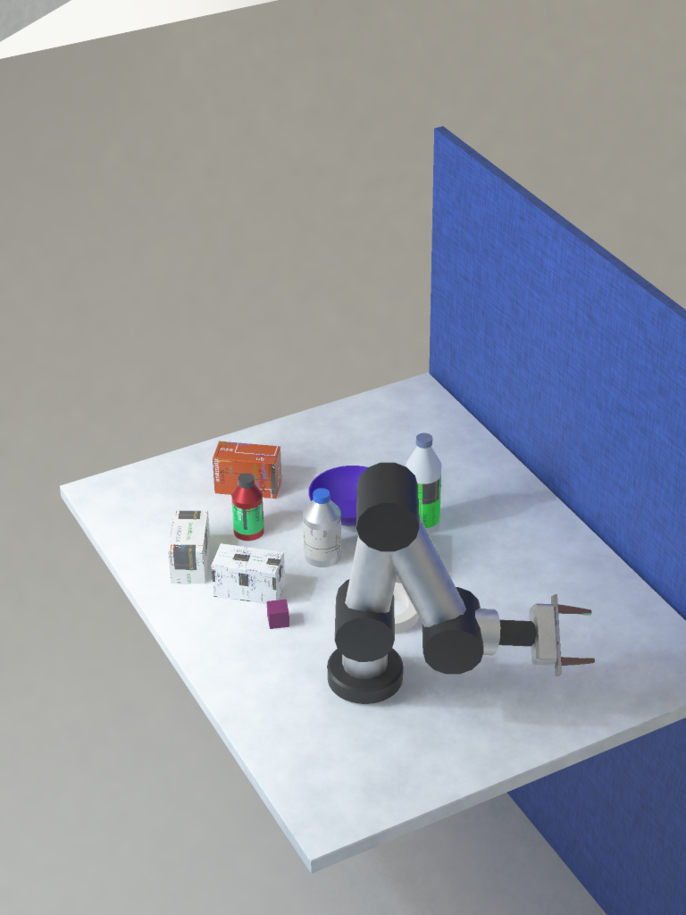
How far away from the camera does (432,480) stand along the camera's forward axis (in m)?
3.247

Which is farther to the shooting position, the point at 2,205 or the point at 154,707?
the point at 2,205

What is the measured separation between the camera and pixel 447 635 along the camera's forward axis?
111.32 inches

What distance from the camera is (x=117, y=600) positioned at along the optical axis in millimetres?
4602

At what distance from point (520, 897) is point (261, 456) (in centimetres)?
116.4

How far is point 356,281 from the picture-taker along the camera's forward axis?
5885 mm

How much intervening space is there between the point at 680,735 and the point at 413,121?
402.3 cm

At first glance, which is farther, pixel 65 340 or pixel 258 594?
pixel 65 340

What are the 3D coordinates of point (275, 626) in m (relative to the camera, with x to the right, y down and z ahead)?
(-0.118, 0.296, 3.109)

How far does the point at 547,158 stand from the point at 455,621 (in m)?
4.035

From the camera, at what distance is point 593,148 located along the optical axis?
6649 millimetres

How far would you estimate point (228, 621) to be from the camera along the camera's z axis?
3128 millimetres

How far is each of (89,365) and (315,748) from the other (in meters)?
2.821

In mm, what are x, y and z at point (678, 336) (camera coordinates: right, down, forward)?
(547, -197, 2900)

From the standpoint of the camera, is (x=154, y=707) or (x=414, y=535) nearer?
(x=414, y=535)

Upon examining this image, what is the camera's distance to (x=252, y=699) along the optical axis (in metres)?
2.970

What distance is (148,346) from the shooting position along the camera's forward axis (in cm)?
558.1
